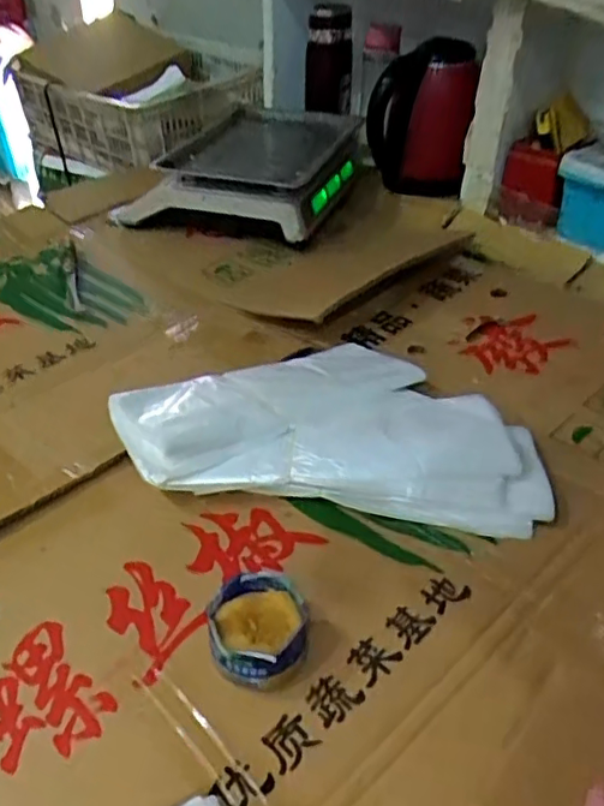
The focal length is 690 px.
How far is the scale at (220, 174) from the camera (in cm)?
113.5
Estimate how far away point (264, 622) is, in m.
0.47
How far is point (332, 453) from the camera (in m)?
0.66
